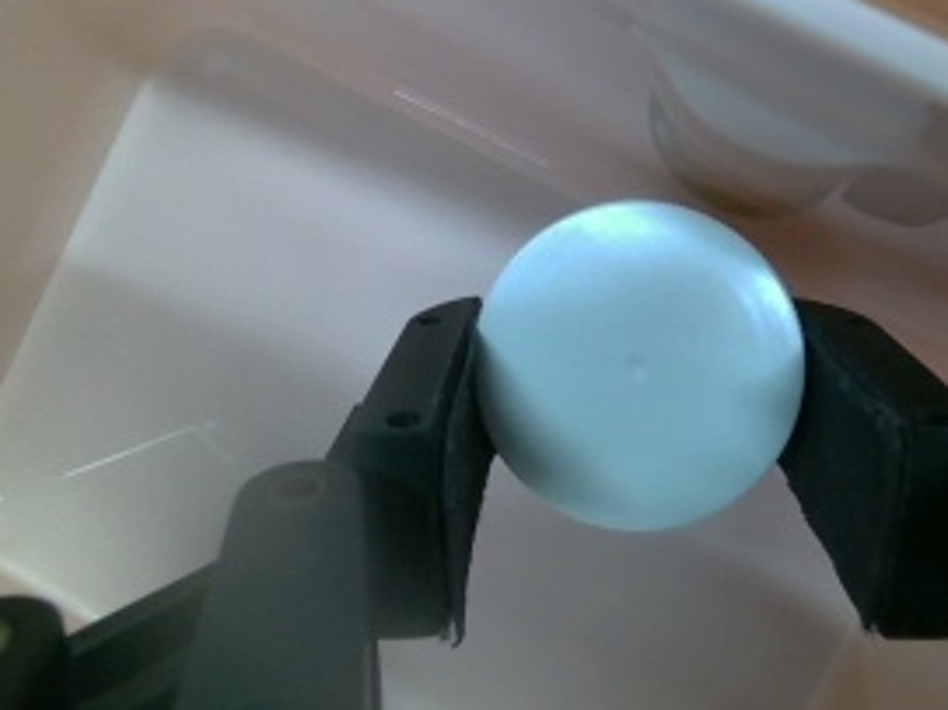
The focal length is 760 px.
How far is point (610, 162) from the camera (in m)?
0.17
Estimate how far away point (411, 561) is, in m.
0.07
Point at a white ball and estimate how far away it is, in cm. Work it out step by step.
Position in the image: (641, 341)
Edge pixels: (641, 204), (641, 529)
Size in pixels = 529 - 204 = 325 px
True size ≈ 3.5 cm
Distance from the camera = focal length × true size / size in pixels = 760 × 3.5 / 325 = 8.2 cm
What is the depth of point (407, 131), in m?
0.17
